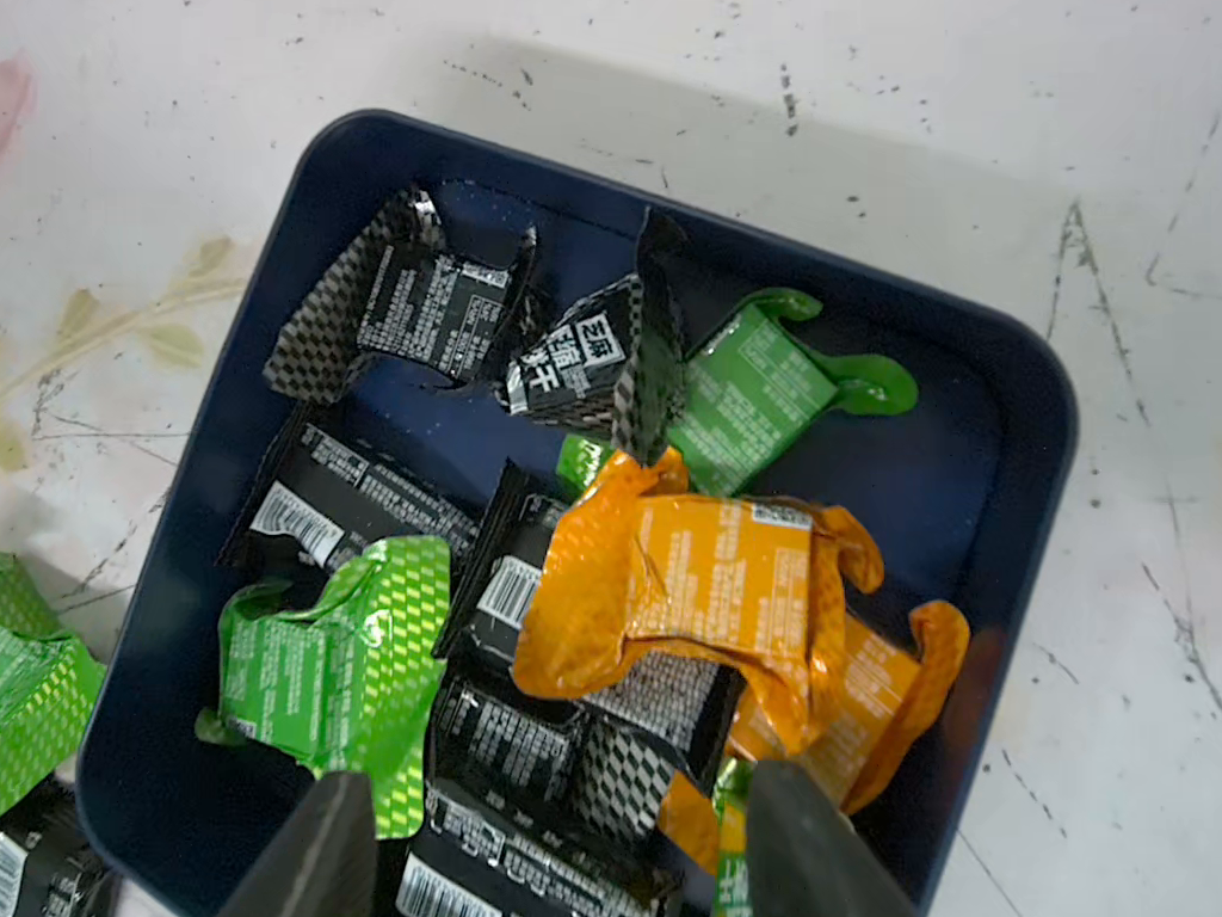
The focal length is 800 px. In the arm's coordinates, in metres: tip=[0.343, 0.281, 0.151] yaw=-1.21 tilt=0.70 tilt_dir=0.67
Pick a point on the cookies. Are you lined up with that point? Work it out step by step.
Cookies: at (707, 595)
Spot straight below the gripper: (661, 671)
Offset right in the image: about 0.012 m
Offset up in the image: about 0.018 m
Image right, in the arm's axes = (cos(yaw), sin(yaw)) = (cos(-1.21), sin(-1.21)) = (0.353, -0.936)
Image up, in the arm's axes = (-sin(yaw), cos(yaw)) = (0.936, 0.353)
Move = offset right * image right + offset up * image up = 0.012 * (0.353, -0.936) + 0.018 * (0.936, 0.353) = (0.021, -0.005) m
New position = tip + move = (0.343, 0.281) + (0.021, -0.005) = (0.364, 0.276) m
Length of the move = sqrt(0.021^2 + (-0.005)^2) = 0.022 m
Lined up (within 0.02 m)? 0.022 >= 0.02, so no
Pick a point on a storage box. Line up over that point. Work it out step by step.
Storage box: at (954, 459)
Spot straight below the gripper: (661, 671)
Offset right in the image: about 0.074 m
Offset up in the image: about 0.048 m
Image right, in the arm's axes = (cos(yaw), sin(yaw)) = (cos(-1.21), sin(-1.21)) = (0.353, -0.936)
Image up, in the arm's axes = (-sin(yaw), cos(yaw)) = (0.936, 0.353)
Move = offset right * image right + offset up * image up = 0.074 * (0.353, -0.936) + 0.048 * (0.936, 0.353) = (0.071, -0.052) m
New position = tip + move = (0.343, 0.281) + (0.071, -0.052) = (0.414, 0.229) m
Length of the move = sqrt(0.071^2 + (-0.052)^2) = 0.088 m
Lined up before moving (within 0.02 m)? 0.088 >= 0.02, so no
